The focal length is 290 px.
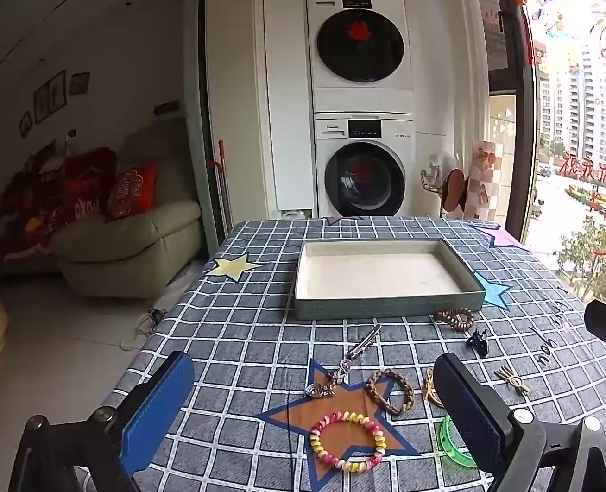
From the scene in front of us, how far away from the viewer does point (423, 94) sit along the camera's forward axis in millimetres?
1457

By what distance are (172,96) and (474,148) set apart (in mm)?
2218

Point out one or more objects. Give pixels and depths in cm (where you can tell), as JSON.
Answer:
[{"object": "brown braided bracelet", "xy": [390, 391]}, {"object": "checked tablecloth", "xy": [235, 362], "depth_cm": 32.8}, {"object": "shallow tray", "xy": [383, 307], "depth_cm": 38.1}, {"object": "pastel spiral bracelet", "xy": [347, 441]}]

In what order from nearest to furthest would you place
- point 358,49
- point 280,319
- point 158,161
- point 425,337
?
point 425,337
point 280,319
point 358,49
point 158,161

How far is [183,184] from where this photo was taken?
5.235 ft

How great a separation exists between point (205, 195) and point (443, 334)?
1.438 meters

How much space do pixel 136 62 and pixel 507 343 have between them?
2.934 metres

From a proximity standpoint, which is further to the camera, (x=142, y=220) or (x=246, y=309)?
(x=142, y=220)

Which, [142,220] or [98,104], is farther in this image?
[98,104]

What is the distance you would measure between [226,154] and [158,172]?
1.966ft

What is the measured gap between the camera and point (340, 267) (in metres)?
0.530

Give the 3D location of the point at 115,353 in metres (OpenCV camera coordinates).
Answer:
(-0.898, 0.484, 1.070)

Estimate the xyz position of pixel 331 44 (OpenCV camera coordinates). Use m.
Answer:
(0.149, -1.176, 1.357)

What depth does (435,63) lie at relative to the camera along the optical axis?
4.460 ft

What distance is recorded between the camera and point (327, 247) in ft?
1.883

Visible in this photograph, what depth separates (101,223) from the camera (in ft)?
4.565

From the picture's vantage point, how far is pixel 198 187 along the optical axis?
4.915 ft

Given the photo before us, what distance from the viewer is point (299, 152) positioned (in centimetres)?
167.3
